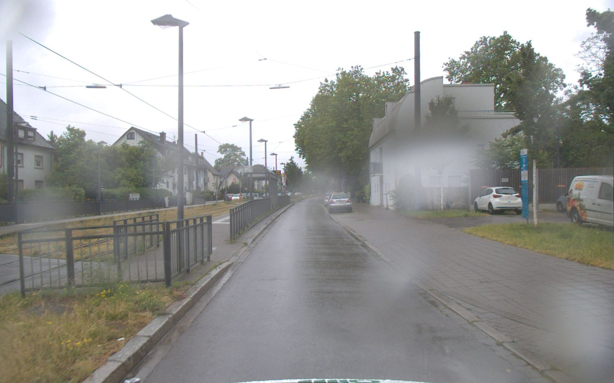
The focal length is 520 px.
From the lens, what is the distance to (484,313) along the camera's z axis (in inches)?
264

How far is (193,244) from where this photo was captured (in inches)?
379

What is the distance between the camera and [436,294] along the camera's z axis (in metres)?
8.13

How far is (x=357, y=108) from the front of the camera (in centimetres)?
6255

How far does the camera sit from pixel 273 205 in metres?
36.5

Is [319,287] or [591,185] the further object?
[591,185]

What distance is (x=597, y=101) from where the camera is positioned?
465 inches

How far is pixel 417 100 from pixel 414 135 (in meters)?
3.72

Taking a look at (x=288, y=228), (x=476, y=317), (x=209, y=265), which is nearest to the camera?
(x=476, y=317)

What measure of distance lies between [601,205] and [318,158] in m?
46.6

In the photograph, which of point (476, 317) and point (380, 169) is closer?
point (476, 317)

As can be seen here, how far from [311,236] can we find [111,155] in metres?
50.1

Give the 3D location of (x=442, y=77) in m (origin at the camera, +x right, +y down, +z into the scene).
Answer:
(9.60, -7.76, 37.90)

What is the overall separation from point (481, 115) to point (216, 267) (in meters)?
32.3

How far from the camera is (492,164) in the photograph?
32.6m

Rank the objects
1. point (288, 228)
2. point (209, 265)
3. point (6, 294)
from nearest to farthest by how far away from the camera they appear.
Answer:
point (6, 294) → point (209, 265) → point (288, 228)

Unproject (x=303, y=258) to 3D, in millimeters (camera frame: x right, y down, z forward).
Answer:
(-207, 1563, 12077)

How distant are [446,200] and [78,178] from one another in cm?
4431

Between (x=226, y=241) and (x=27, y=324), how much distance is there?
11105 millimetres

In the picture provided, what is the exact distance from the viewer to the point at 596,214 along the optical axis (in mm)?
17675

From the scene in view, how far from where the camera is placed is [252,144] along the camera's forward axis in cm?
2383

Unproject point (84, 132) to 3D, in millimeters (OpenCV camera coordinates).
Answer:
(-27952, -6540, 63511)

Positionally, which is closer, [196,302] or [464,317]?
[464,317]
